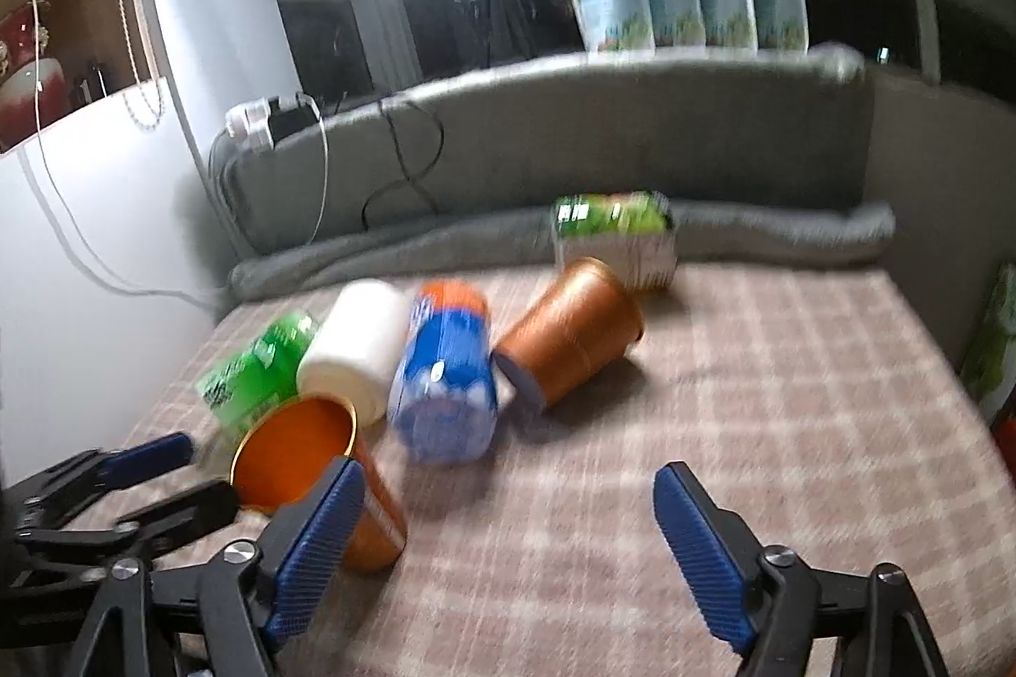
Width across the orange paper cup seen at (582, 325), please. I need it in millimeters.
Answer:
60 millimeters
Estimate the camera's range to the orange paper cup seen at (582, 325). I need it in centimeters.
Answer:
26.7 centimeters
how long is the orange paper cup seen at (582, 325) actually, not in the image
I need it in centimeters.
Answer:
9.5 centimeters
